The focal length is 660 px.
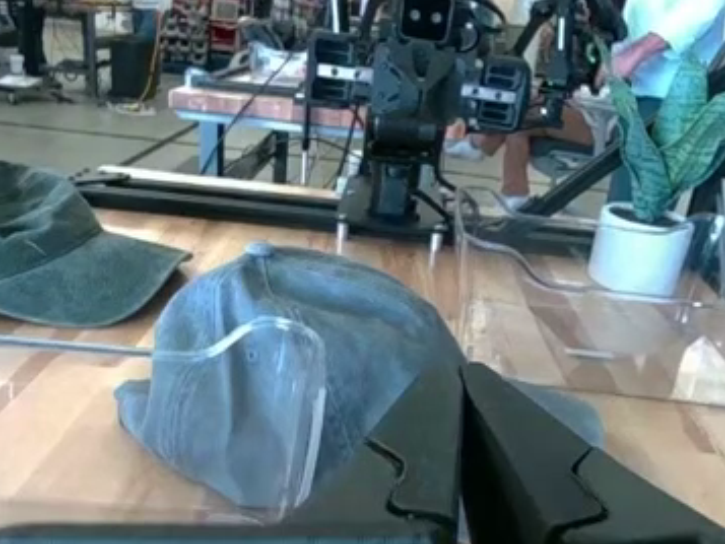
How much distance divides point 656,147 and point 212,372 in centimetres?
50.5

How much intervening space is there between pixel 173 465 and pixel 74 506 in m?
0.049

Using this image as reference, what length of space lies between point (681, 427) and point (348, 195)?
47.1 cm

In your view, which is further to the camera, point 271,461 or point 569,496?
point 271,461

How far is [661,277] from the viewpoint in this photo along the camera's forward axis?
2.122ft

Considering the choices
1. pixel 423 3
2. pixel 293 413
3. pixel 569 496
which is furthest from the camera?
pixel 423 3

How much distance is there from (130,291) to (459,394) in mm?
470

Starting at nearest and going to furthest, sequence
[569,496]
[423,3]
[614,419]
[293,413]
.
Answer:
[569,496] → [293,413] → [614,419] → [423,3]

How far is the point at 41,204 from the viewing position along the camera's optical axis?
0.564 meters

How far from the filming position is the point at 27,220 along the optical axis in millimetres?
538

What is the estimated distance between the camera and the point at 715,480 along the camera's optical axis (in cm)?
36.1

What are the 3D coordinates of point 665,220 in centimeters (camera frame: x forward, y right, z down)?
(64.8, 30.8, -5.3)

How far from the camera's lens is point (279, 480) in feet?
1.037

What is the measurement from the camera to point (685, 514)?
0.059 meters

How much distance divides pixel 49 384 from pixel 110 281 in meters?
0.133

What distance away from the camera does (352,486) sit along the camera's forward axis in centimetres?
6.5

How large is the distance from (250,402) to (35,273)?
10.67 inches

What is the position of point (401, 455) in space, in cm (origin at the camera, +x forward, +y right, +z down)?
(7.1, 0.4, 2.0)

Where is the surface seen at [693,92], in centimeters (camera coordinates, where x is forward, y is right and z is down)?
(60.1, 31.4, -17.0)

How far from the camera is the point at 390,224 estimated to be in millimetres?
722

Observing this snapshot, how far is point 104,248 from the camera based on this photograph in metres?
0.548

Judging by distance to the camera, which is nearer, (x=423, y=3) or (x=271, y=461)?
(x=271, y=461)

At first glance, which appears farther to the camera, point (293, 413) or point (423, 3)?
point (423, 3)
